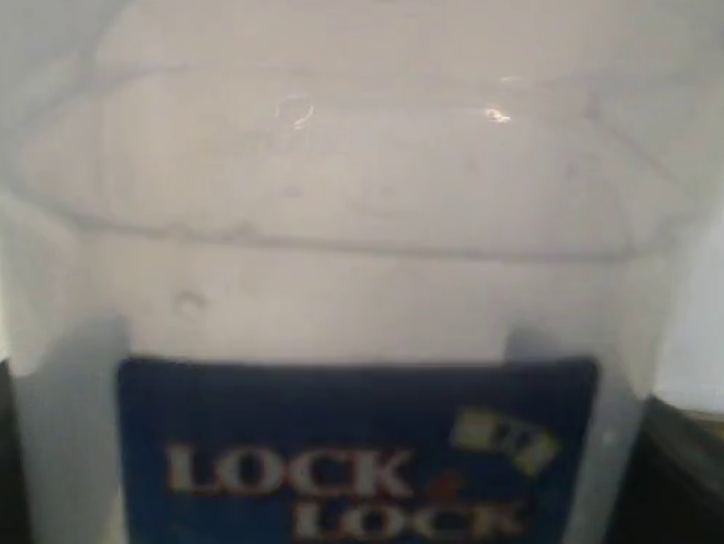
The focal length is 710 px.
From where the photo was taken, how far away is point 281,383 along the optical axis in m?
0.078

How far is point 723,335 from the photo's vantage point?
214mm

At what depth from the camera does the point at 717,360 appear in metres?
0.207

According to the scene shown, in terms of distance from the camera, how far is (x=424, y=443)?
0.257 feet

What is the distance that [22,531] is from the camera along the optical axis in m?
0.083

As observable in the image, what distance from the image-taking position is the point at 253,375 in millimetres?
78
